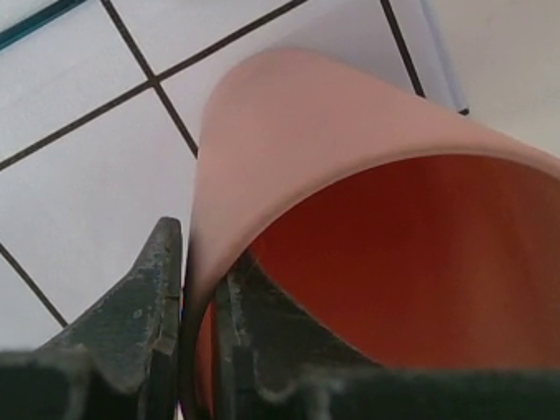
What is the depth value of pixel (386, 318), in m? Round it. 0.19 meters
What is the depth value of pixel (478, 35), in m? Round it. 0.24 meters
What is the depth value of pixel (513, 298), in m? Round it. 0.17 meters
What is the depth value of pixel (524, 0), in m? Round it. 0.24 meters
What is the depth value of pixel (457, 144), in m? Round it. 0.12 meters
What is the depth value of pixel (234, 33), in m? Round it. 0.21 meters
